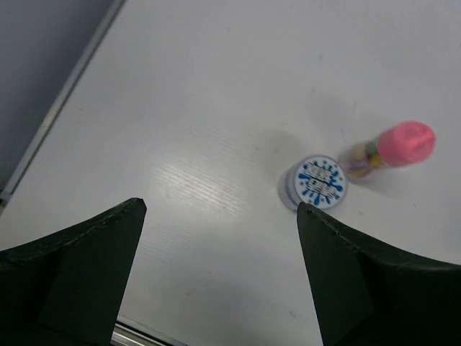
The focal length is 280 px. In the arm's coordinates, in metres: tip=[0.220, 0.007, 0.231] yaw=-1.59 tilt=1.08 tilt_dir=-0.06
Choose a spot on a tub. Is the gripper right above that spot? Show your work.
Tub: at (320, 180)
Going straight down, the gripper lands at: (211, 221)
Offset right in the picture ≈ 0.118 m
Offset up in the picture ≈ 0.043 m
Picture right, in the arm's axes = (cos(yaw), sin(yaw)) = (cos(-1.59), sin(-1.59)) = (-0.019, -1.000)
Picture up, in the arm's axes = (-sin(yaw), cos(yaw)) = (1.000, -0.019)
Move = offset right · picture right + offset up · picture up = 0.118 · (-0.019, -1.000) + 0.043 · (1.000, -0.019) = (0.041, -0.119) m
Target = tip + move = (0.220, 0.007) + (0.041, -0.119) = (0.261, -0.112) m
Distance to move = √(0.041² + (-0.119)²) = 0.126 m
Lined up (within 0.02 m)? 0.126 ≥ 0.02, so no
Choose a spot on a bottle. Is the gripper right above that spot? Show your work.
Bottle: at (392, 148)
Going straight down, the gripper lands at: (211, 221)
Offset right in the picture ≈ 0.172 m
Offset up in the picture ≈ 0.067 m
Picture right, in the arm's axes = (cos(yaw), sin(yaw)) = (cos(-1.59), sin(-1.59)) = (-0.019, -1.000)
Picture up, in the arm's axes = (-sin(yaw), cos(yaw)) = (1.000, -0.019)
Move = offset right · picture right + offset up · picture up = 0.172 · (-0.019, -1.000) + 0.067 · (1.000, -0.019) = (0.064, -0.173) m
Target = tip + move = (0.220, 0.007) + (0.064, -0.173) = (0.284, -0.166) m
Distance to move = √(0.064² + (-0.173)²) = 0.184 m
Lined up (within 0.02 m)? 0.184 ≥ 0.02, so no
